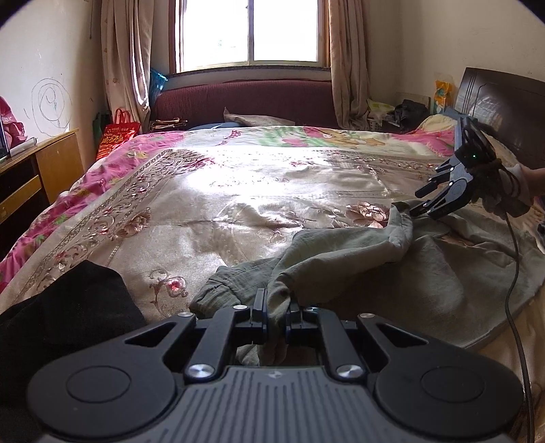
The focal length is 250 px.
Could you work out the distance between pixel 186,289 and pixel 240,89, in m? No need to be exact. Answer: In the real scene, pixel 186,289 and pixel 240,89 are separated by 2.04 m, point to point.
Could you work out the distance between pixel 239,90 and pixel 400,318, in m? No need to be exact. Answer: In the real scene, pixel 239,90 and pixel 400,318 are separated by 2.12 m, point to point.
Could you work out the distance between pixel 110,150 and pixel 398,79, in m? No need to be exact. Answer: In the real scene, pixel 110,150 and pixel 398,79 are separated by 2.66 m, point to point.
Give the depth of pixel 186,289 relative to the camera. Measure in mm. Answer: The distance from the camera to pixel 186,289 is 286 mm.
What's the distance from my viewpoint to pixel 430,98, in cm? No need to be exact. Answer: The distance between the lens and pixel 430,98 is 157 cm.
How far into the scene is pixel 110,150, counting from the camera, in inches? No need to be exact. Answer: The camera sees pixel 110,150 at a depth of 65 in.
